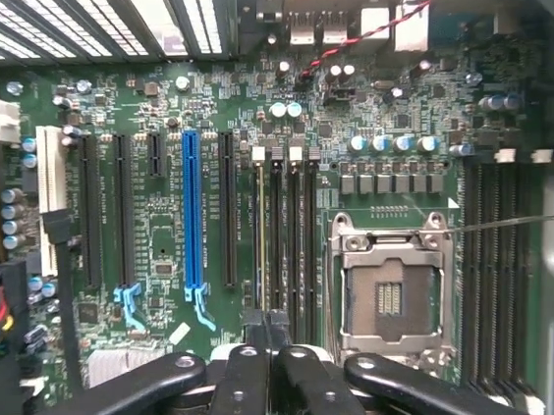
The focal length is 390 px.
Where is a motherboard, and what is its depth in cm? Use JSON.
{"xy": [231, 188], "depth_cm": 22.3}
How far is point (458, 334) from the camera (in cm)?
23.0
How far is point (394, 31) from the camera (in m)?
0.195
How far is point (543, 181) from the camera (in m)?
0.226
